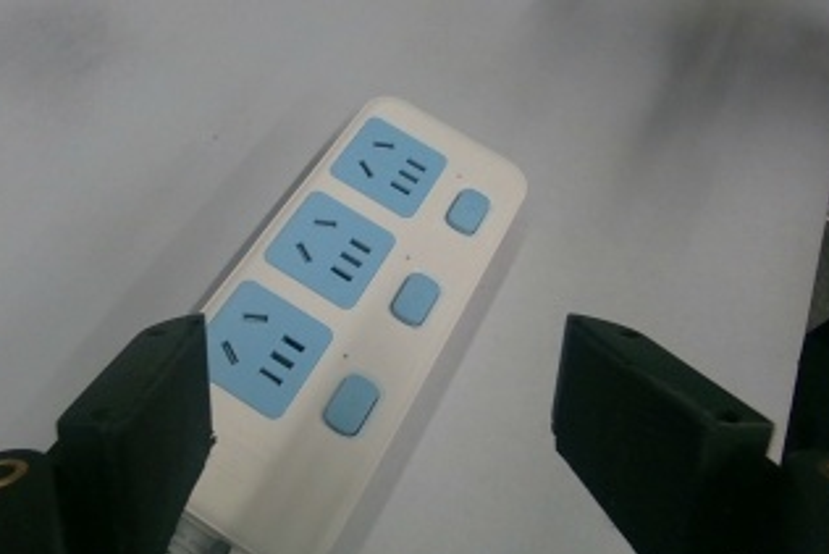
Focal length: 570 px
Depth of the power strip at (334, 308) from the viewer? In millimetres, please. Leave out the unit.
184

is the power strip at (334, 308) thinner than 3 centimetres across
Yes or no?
no

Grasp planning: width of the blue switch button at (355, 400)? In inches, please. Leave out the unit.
0.5

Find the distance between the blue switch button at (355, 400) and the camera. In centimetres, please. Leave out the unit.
17.3

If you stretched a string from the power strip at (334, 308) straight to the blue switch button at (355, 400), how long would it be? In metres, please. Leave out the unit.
0.031

